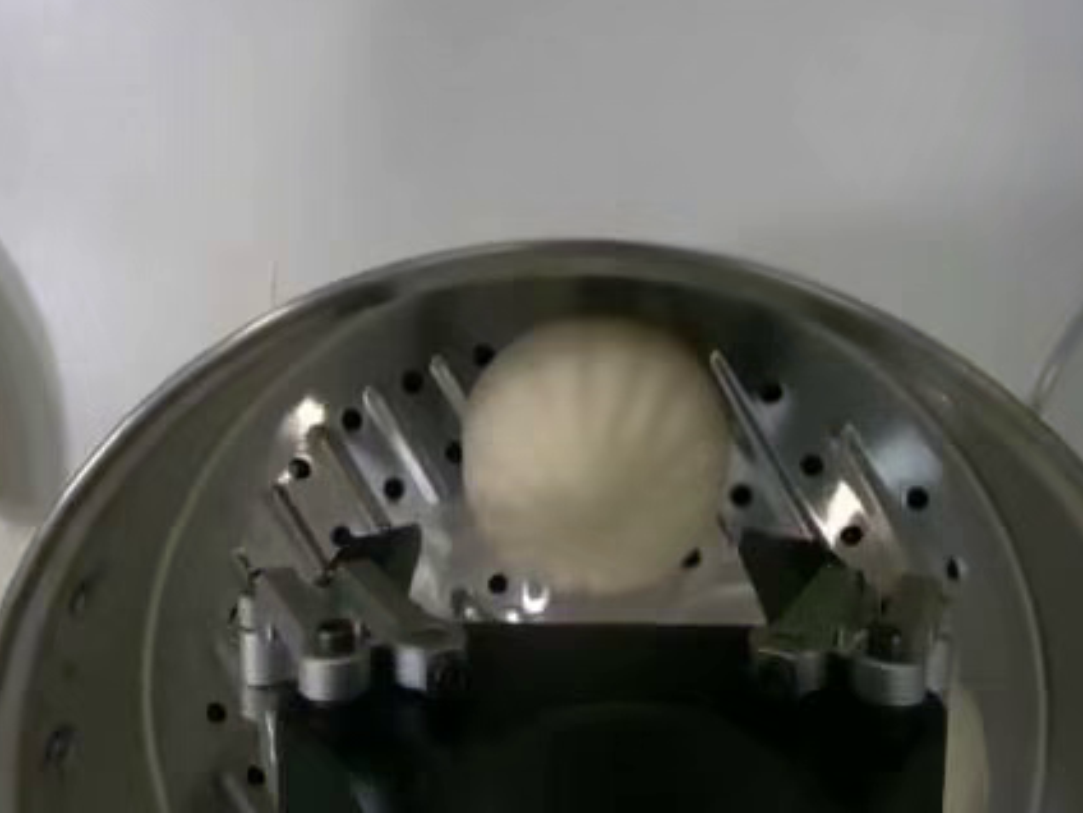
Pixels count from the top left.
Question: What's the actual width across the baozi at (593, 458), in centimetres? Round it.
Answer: Just about 7 cm.

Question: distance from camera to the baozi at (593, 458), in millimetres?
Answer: Looks like 207 mm.

